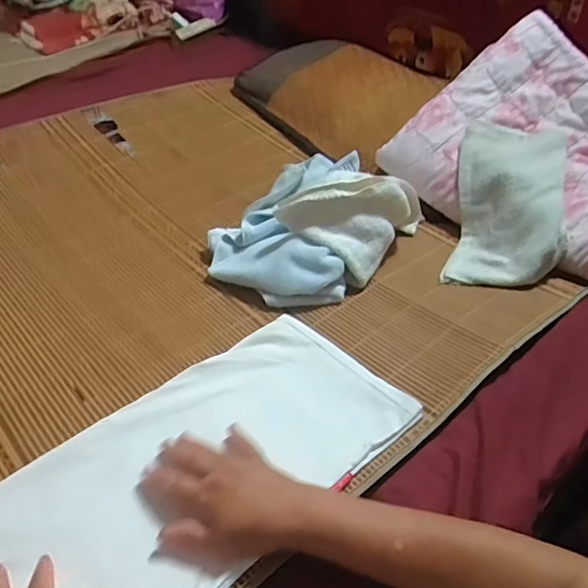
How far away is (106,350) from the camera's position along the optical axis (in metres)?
0.678

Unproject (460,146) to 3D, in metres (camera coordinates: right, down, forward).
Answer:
(0.272, -0.236, 0.856)

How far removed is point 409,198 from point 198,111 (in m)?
0.599

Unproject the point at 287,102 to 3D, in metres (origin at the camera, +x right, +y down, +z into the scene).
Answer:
(-0.009, -0.402, 1.168)

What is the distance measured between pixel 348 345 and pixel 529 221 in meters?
0.334

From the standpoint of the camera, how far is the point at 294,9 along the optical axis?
55.30 inches

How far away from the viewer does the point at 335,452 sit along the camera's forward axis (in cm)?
52.5

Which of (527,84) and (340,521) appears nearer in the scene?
(340,521)

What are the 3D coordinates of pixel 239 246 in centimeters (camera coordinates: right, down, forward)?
(-7.9, -6.7, 79.8)

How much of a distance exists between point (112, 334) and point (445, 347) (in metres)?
0.430

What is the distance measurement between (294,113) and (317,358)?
2.207ft

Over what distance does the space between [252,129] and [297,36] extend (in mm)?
456

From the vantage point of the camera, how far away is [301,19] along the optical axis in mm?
1392

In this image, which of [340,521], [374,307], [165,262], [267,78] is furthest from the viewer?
[267,78]

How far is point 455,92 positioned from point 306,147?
0.998 ft

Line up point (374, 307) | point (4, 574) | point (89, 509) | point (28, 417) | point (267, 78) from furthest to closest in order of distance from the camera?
point (267, 78) → point (374, 307) → point (28, 417) → point (89, 509) → point (4, 574)

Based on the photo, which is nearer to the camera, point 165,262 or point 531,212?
point 531,212

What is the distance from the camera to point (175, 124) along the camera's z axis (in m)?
1.154

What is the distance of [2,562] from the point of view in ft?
1.472

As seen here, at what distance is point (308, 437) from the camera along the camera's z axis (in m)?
0.539

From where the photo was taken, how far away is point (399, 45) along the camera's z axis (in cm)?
122.5

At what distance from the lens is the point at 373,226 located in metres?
0.745

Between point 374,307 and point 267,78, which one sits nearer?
point 374,307
